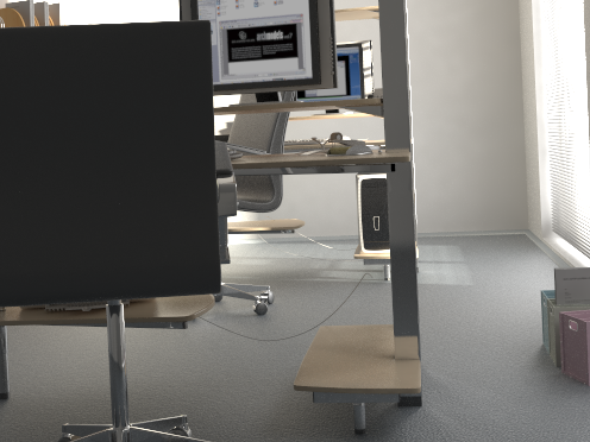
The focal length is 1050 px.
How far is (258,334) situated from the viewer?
4258 mm

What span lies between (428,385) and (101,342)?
150 centimetres

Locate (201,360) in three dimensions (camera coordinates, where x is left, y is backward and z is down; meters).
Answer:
(0.34, -3.81, 0.50)

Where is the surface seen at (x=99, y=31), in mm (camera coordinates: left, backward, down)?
(400, -2127, -388)

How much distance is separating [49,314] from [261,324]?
138 centimetres

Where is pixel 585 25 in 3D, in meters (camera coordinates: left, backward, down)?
(-1.29, -4.68, -0.87)

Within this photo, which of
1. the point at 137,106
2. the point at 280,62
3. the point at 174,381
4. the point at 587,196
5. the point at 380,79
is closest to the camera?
the point at 137,106

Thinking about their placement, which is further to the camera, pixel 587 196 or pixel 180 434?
pixel 587 196

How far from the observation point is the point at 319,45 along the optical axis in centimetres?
325

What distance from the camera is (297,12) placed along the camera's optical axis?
3.25 metres

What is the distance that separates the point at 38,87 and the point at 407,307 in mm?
1341

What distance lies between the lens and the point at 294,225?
5953mm

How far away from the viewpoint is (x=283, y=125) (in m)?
4.74

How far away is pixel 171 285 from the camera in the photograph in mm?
2296

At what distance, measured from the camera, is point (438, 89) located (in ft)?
24.9

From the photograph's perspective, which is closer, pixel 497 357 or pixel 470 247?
pixel 497 357

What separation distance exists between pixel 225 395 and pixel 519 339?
4.04 feet

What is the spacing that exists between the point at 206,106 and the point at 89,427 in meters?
0.92

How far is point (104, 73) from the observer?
216cm

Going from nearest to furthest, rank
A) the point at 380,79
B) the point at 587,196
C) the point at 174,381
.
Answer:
the point at 174,381 < the point at 587,196 < the point at 380,79

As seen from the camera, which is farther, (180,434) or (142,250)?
(180,434)

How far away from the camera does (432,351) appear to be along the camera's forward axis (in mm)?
3806

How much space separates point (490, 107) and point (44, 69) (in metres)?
5.76
